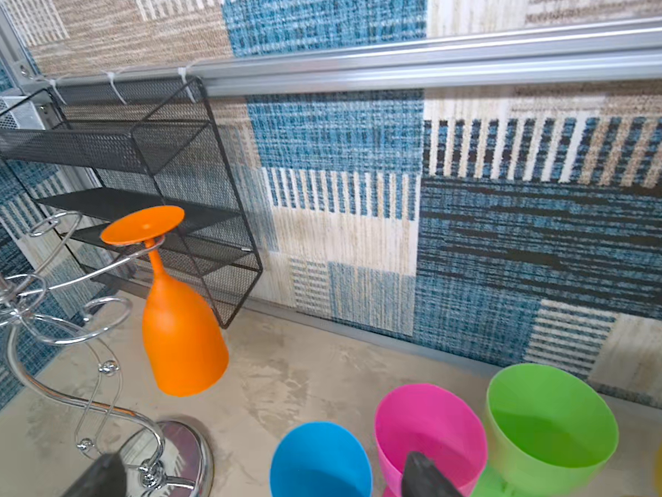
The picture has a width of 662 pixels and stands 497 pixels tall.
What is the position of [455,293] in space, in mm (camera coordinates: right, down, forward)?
(158, 58, 539)

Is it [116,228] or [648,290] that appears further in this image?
[648,290]

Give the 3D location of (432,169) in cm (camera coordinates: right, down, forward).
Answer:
(10.7, -8.2, 45.1)

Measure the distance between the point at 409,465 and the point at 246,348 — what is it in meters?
0.543

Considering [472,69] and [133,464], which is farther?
[133,464]

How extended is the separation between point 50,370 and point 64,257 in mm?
216

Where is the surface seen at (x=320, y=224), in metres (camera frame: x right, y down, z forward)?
(-0.020, -0.031, 0.555)

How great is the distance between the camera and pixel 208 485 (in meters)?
0.441

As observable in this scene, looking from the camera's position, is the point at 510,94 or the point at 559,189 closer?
the point at 510,94

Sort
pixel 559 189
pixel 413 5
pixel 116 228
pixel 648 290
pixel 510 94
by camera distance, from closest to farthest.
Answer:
1. pixel 116 228
2. pixel 413 5
3. pixel 510 94
4. pixel 559 189
5. pixel 648 290

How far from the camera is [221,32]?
42.7 centimetres

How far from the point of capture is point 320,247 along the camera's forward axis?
0.580 meters

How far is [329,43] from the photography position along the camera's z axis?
40.2 cm

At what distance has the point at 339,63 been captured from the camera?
358mm

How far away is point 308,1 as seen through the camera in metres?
0.382

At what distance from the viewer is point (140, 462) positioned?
1.472ft

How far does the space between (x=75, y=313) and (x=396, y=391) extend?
71.5cm

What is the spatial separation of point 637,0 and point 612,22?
1.44 inches

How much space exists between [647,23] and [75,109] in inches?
25.38

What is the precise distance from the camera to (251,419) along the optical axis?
19.99 inches

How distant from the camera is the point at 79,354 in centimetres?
61.9

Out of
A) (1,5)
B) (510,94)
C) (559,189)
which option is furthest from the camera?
(1,5)

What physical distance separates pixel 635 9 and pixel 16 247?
84.7cm
